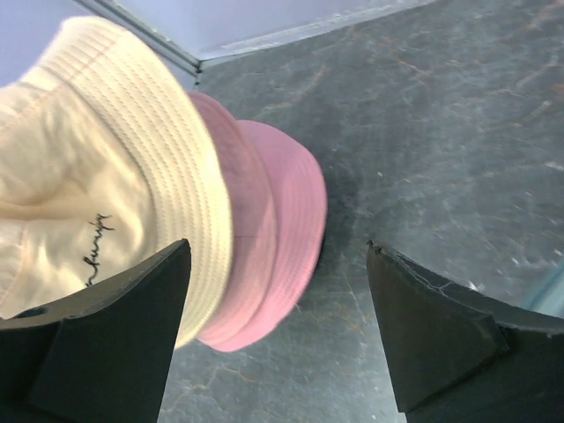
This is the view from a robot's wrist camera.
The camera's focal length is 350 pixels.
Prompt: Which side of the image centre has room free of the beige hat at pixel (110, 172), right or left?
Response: right

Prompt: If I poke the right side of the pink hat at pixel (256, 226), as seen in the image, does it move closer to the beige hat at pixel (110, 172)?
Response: yes

